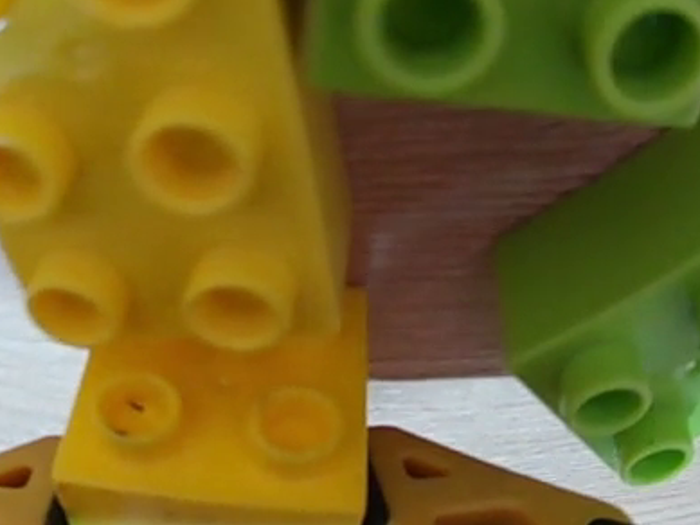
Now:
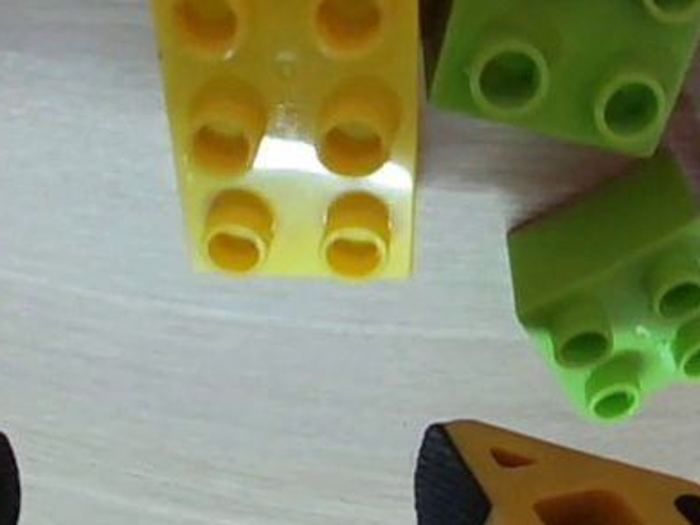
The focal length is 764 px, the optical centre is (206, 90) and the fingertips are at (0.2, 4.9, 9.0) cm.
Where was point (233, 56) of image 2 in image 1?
out of view
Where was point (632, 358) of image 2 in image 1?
[680, 405]
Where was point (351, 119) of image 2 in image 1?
[177, 119]
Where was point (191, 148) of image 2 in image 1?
out of view
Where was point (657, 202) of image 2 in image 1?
out of view
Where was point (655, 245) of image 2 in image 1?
out of view
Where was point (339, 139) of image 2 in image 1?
[171, 149]
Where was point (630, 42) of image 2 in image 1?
out of view
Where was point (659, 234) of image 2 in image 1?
out of view
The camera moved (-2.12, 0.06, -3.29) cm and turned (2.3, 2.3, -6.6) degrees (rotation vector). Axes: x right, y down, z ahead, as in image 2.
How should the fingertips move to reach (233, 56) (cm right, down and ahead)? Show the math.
Match in image 1: out of view, so can't triangulate
Depth by eye ≈ 9.0 cm
Right of the camera = (x - centre x) × depth / focal length = (233 - 206) × 9.0 / 764 = 0.3 cm
Down from the camera = (y - centre y) × depth / focal length = (56 - 90) × 9.0 / 764 = -0.4 cm
From the fingertips = (right, down, depth) - fingertips = (0.3, -0.4, 9.0) - (0.2, 4.9, 9.0) = (0.1, -5.3, 0.0) cm
Would closing now pinch that exact spot? no
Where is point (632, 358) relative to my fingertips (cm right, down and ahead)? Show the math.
Match in image 1: (680, 405)
Lens distortion: too large to triangulate
Depth by eye ≈ 9.7 cm
Right of the camera ≈ 6.5 cm
Down from the camera ≈ 4.1 cm
From the fingertips = (right, down, depth) - fingertips = (6.5, 4.1, 9.7) - (0.2, 4.9, 9.0) = (6.3, -0.8, 0.7) cm
Would closing now pinch that exact spot? no
